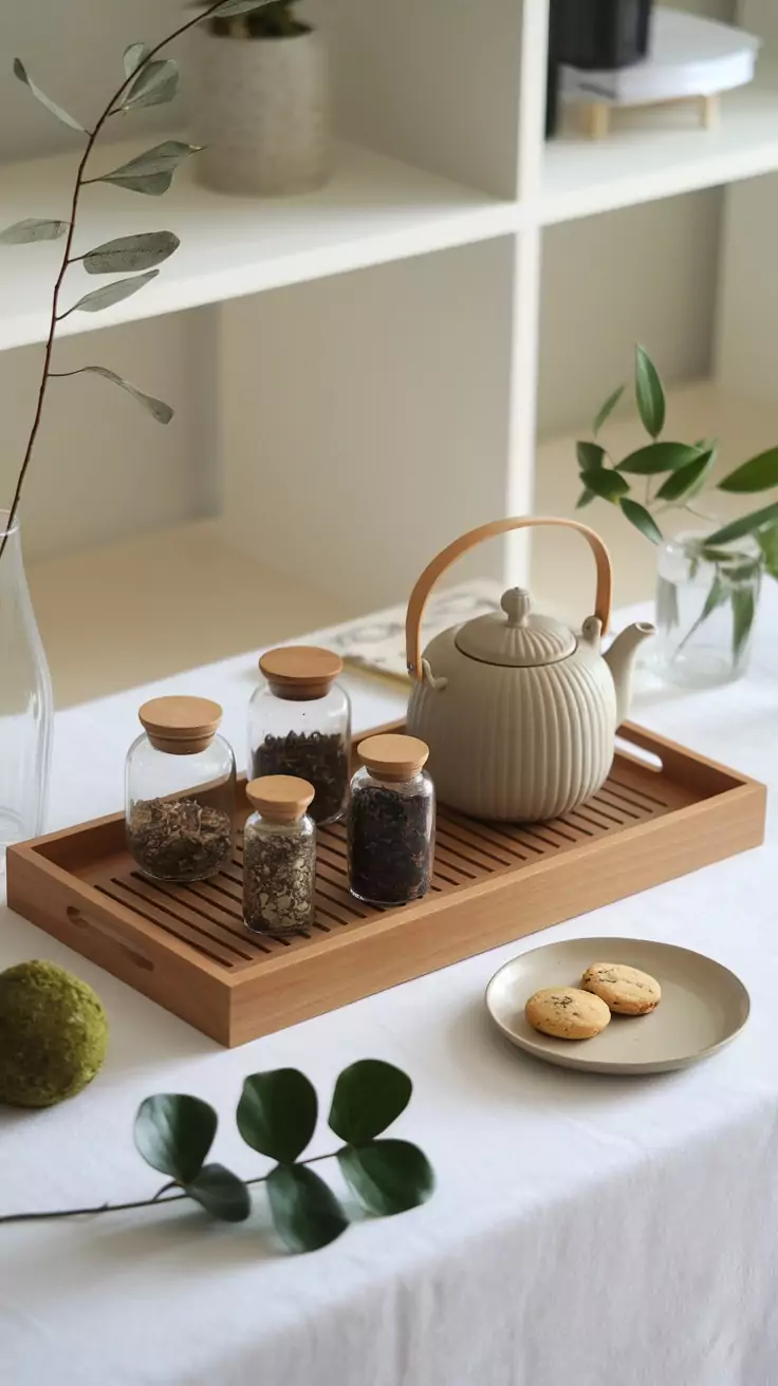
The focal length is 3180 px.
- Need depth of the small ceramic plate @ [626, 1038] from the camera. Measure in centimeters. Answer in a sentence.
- The small ceramic plate @ [626, 1038] appears at a camera distance of 188.1 centimeters.
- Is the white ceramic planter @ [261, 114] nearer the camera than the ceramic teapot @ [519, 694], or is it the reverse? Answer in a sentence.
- Of the white ceramic planter @ [261, 114] and the ceramic teapot @ [519, 694], the one in front from the camera's view is the ceramic teapot.
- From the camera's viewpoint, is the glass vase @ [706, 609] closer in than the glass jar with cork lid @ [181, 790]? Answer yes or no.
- No.
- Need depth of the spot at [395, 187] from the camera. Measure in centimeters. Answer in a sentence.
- The spot at [395, 187] is at a depth of 259.6 centimeters.
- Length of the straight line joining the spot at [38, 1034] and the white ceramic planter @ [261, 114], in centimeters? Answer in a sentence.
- The distance of the spot at [38, 1034] from the white ceramic planter @ [261, 114] is about 101.0 centimeters.
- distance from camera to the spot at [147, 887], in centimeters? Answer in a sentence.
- Along the camera's viewing axis, the spot at [147, 887] is 197.1 centimeters out.
